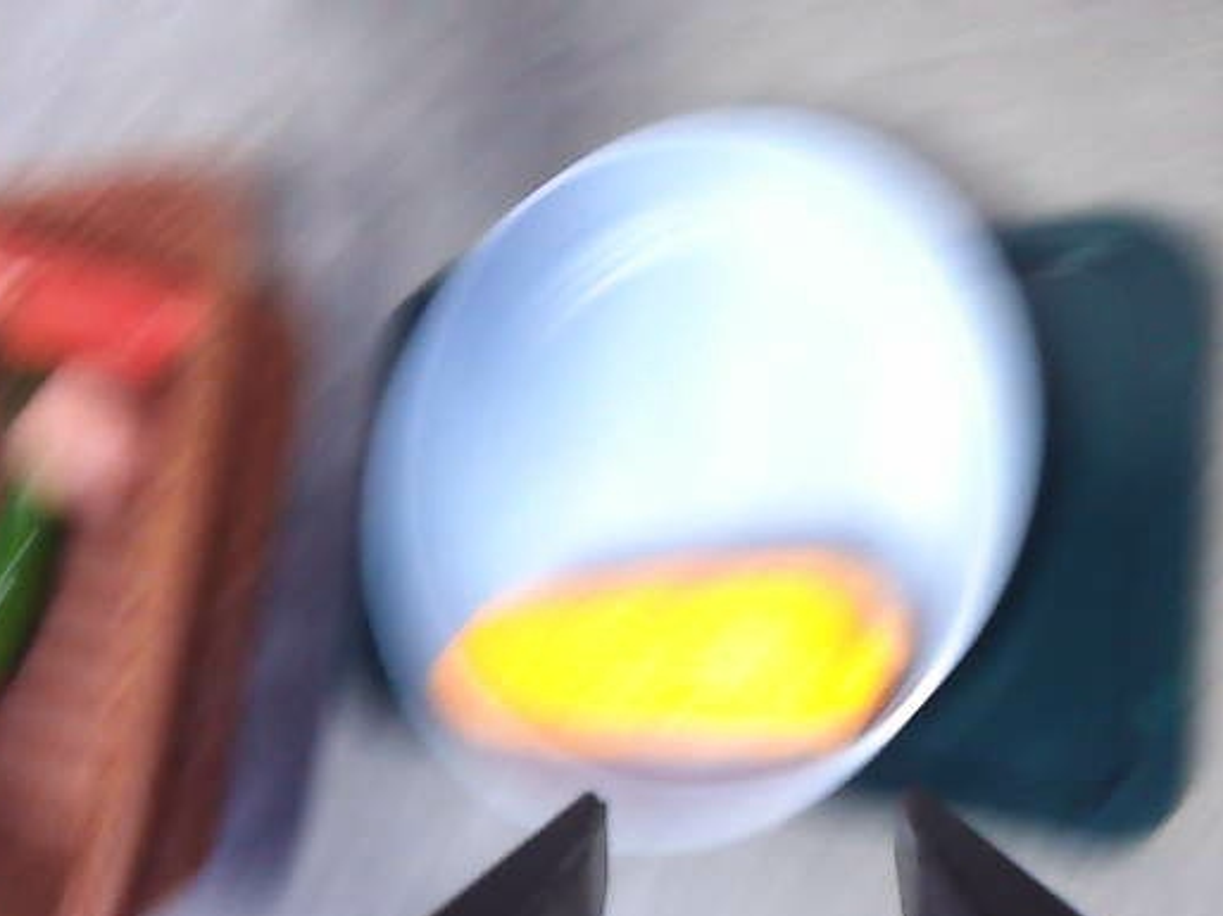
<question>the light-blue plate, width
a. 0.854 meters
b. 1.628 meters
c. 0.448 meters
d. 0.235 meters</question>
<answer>d</answer>
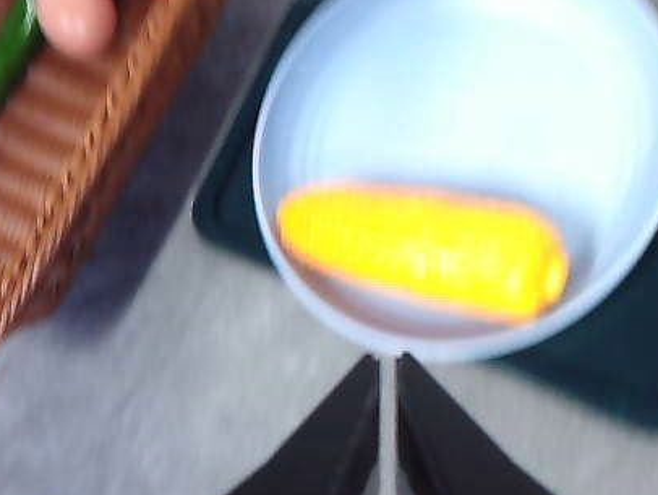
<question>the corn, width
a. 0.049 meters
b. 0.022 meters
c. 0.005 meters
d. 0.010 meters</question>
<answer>a</answer>
